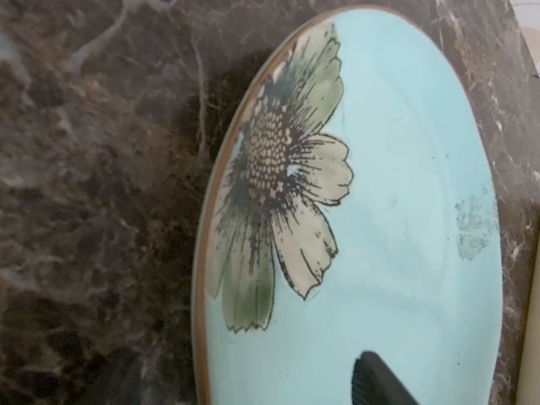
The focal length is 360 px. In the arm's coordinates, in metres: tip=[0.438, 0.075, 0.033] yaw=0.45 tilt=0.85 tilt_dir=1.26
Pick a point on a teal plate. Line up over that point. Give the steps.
Teal plate: at (347, 252)
Spot straight below the gripper: (221, 368)
Offset right in the image ≈ 0.066 m
Offset up in the image ≈ 0.025 m
Image right, in the arm's axes = (cos(yaw), sin(yaw)) = (cos(0.45), sin(0.45)) = (0.900, 0.435)
Image up, in the arm's axes = (-sin(yaw), cos(yaw)) = (-0.435, 0.900)
Move = offset right × image right + offset up × image up = 0.066 × (0.900, 0.435) + 0.025 × (-0.435, 0.900) = (0.049, 0.051) m
Target = tip + move = (0.438, 0.075) + (0.049, 0.051) = (0.487, 0.126) m
Distance to move = √(0.049² + 0.051²) = 0.071 m
Lined up to begin with (within 0.02 m)? 0.071 ≥ 0.02, so no
